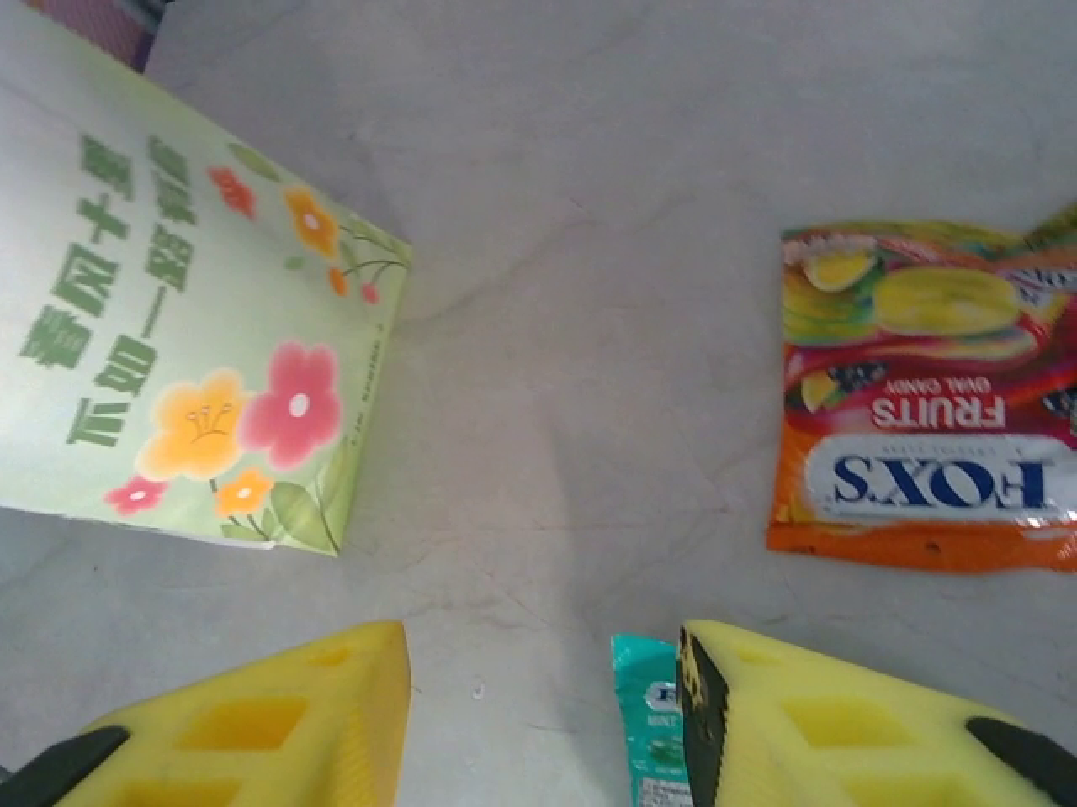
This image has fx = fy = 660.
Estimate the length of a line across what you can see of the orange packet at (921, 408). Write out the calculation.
Physical size ≈ 15.5 cm
Edge pixels: (921, 222), (921, 569)
Size in pixels = 569 − 222 = 347 px
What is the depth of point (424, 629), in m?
0.369
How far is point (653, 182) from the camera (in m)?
0.379
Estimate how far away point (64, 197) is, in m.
0.218
